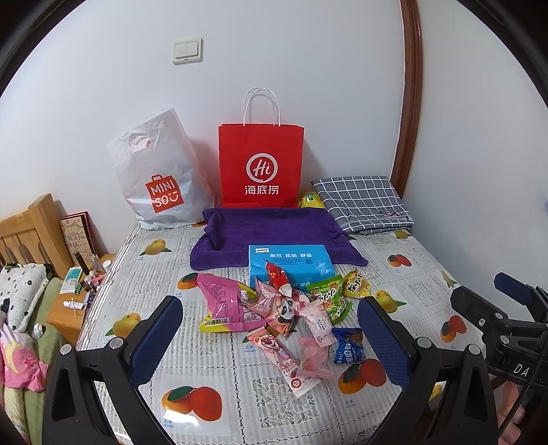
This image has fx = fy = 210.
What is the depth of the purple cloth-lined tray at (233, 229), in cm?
50.7
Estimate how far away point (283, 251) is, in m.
0.40
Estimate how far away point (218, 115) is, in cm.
53.5
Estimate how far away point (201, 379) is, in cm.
23.4
